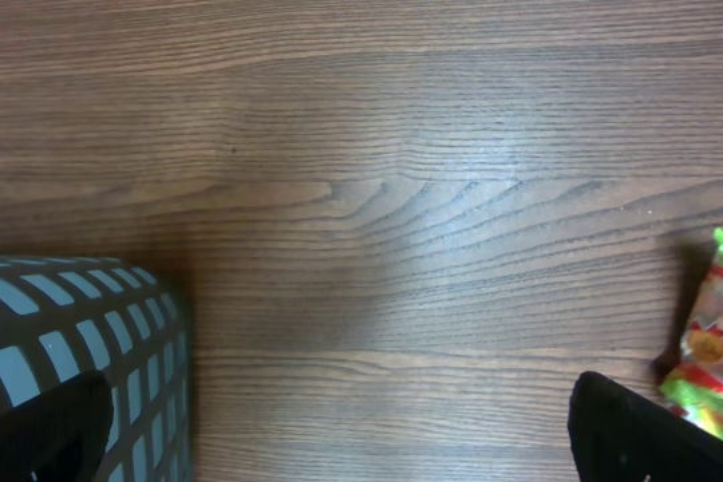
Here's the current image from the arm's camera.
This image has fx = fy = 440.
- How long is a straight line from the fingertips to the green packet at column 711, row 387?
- 31.9 cm.
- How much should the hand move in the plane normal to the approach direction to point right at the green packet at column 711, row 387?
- Right 24.9 cm; down 13.9 cm.
